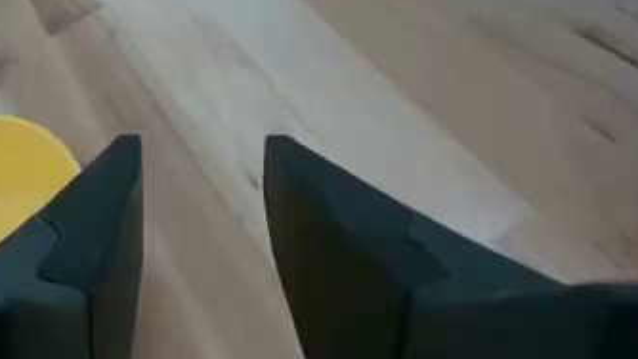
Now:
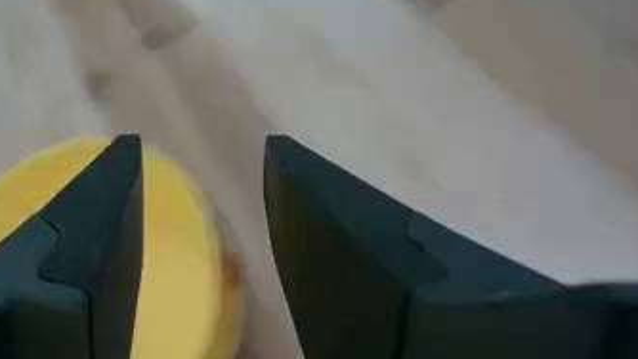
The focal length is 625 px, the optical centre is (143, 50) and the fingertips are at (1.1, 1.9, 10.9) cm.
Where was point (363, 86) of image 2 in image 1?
[252, 67]
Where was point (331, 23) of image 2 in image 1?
[224, 8]
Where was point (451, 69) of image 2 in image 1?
[329, 50]
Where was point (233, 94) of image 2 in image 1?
[130, 76]
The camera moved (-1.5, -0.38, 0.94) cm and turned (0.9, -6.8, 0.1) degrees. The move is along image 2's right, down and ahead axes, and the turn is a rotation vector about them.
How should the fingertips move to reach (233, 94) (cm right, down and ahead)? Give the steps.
In image 1: (130, 76)
Lens distortion: small
With the camera's turn undone = (130, 76) rotated by (-0.9, 6.8, -0.1) degrees = (204, 86)
Disparity in x = 204 - 233 = -29 px
Pixels from centre = 204 - 143 = 61 px
Depth = (focal length · move right - pixels from centre · move ahead) / disparity = (625 · (-1.5) - 61 · 0.94) / (-29) = (-937.5 - 57.34) / (-29) = -994.84 / (-29) = 34.3 cm
Right of the camera = (x - centre x) · depth / focal length = (233 - 143) · 34.3 / 625 = 4.9 cm
Down from the camera = (y - centre y) · depth / focal length = (94 - 50) · 34.3 / 625 = 2.4 cm
From the fingertips = (right, down, depth) - fingertips = (4.9, 2.4, 34.3) - (1.1, 1.9, 10.9) = (3.8, 0.5, 23.4) cm
Is that point where the fingertips would close? no
